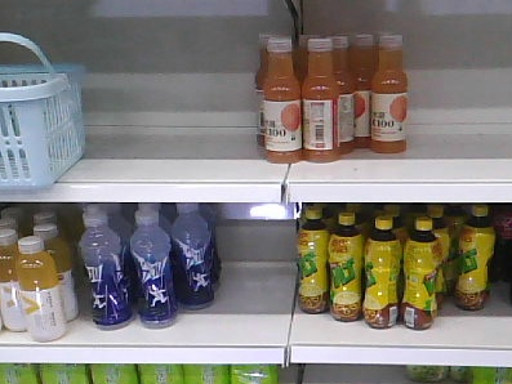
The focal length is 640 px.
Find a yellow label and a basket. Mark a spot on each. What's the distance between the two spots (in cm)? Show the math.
Yellow label: pixel (476, 240), depth ≈ 115.3 cm
Basket: pixel (5, 125), depth ≈ 90.0 cm
Gap in the image plane ≈ 73.7 cm
Depth gap = 115.3 - 90.0 = 25.3 cm
Distance = sqrt(gap in the image plane^2 + depth gap^2) = sqrt(73.7^2 + 25.3^2) = 77.9 cm
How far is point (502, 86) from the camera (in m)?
1.241
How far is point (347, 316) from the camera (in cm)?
117.6
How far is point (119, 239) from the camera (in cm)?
112.8
